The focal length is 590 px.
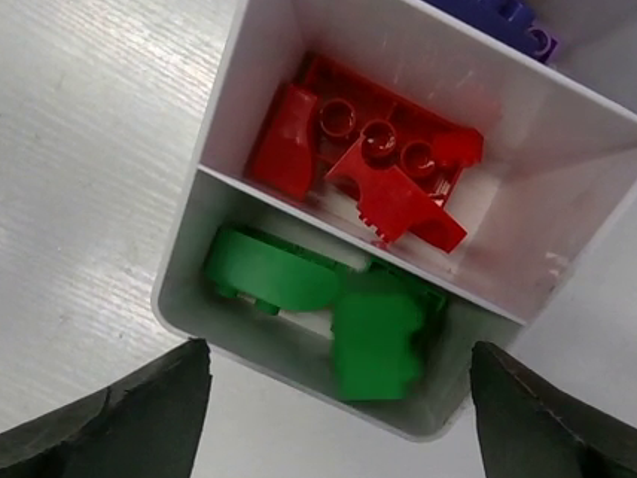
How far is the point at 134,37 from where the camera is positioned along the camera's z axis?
0.235 metres

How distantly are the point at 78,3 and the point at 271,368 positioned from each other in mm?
162

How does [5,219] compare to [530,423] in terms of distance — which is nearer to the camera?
[530,423]

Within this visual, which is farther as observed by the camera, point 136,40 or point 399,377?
point 136,40

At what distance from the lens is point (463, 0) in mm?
167

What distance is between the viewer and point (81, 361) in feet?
0.802

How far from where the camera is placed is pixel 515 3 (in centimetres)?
16.9

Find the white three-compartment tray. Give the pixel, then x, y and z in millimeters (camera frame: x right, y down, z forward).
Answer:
(261, 350), at (-18, 35, 184)

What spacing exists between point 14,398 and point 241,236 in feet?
0.424

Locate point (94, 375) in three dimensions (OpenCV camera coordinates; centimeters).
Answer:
(-9.2, 5.7, 24.5)

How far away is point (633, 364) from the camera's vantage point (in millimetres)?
236

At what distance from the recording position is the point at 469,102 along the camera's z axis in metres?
0.170

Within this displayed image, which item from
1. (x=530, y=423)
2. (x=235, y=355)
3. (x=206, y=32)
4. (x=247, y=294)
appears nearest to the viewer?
(x=530, y=423)

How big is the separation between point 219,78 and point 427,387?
116mm

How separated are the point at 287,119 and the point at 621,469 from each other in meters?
0.151

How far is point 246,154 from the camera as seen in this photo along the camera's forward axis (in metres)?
0.191

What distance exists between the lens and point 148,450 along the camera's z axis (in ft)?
0.354

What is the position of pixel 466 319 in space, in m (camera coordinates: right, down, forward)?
(0.047, 0.025, 0.181)
